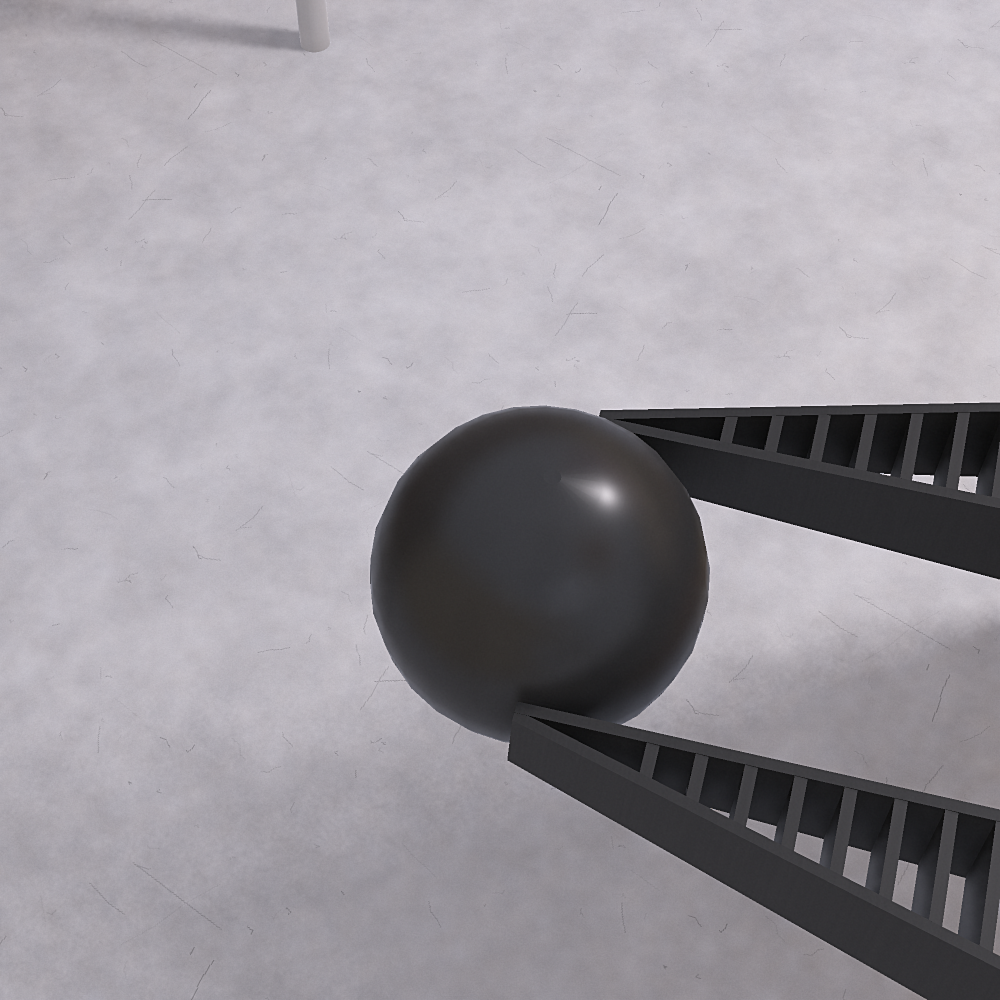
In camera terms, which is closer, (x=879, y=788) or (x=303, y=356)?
(x=879, y=788)

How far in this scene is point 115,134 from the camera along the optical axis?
1.966 metres

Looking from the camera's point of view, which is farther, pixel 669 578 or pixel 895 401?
pixel 895 401

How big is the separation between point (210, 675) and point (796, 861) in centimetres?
123.1

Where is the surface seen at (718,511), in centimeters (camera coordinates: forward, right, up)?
(167.5, 16.8, -0.9)

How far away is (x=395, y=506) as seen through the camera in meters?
0.418

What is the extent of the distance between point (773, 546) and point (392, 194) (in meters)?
0.498

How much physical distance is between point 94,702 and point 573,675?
1.217m

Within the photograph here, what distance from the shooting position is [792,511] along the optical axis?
44.8 centimetres

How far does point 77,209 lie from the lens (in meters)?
1.905

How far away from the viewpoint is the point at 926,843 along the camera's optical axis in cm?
40.4

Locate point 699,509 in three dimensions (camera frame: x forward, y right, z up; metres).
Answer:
(1.677, 0.153, -0.007)

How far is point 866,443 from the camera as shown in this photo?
440mm

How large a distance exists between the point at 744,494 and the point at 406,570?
0.262 feet

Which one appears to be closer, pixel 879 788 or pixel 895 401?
pixel 879 788

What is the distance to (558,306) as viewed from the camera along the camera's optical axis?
1.818 m

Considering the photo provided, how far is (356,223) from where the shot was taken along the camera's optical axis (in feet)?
6.189
